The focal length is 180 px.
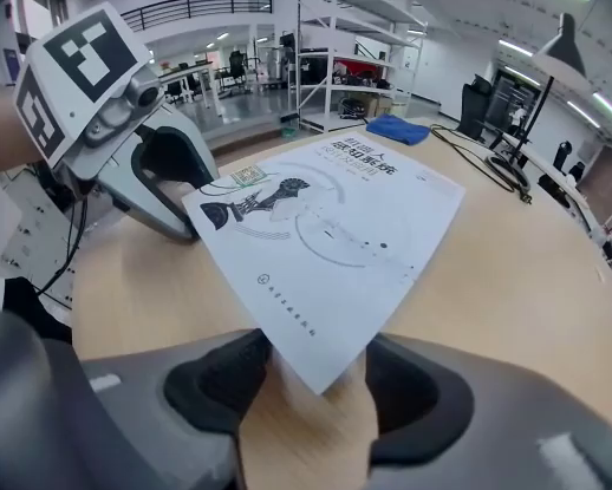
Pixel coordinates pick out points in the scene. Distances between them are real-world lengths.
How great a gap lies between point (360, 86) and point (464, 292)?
2691 mm

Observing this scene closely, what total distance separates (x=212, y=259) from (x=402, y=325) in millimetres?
160

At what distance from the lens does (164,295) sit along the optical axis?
4.85 inches

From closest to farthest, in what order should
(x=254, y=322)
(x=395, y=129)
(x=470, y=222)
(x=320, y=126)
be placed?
(x=254, y=322)
(x=470, y=222)
(x=395, y=129)
(x=320, y=126)

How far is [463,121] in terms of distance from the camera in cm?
115.0

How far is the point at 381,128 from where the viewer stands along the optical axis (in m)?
0.323

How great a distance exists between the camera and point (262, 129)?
6.307 ft

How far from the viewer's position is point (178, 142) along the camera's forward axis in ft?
0.430

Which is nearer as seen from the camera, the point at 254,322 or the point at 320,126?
the point at 254,322

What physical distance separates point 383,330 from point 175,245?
0.644 feet

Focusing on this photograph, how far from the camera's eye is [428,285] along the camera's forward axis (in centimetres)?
13.0

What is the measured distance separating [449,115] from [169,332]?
7807mm

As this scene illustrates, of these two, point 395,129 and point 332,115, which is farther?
point 332,115

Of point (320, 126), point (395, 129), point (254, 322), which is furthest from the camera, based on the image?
point (320, 126)

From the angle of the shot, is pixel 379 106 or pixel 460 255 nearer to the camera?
pixel 460 255

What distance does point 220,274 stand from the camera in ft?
0.445

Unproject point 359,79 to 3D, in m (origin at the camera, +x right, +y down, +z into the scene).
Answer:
(0.681, -2.167, 1.764)

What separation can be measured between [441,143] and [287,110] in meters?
2.568

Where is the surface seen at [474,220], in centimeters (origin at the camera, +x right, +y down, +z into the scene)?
(21.7, -3.1, 17.6)

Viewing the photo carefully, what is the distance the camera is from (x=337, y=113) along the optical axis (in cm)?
227.1

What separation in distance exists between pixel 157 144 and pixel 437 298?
0.928ft

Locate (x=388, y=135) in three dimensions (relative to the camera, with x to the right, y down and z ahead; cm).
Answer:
(16.8, -22.7, 31.2)

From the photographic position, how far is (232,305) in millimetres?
122
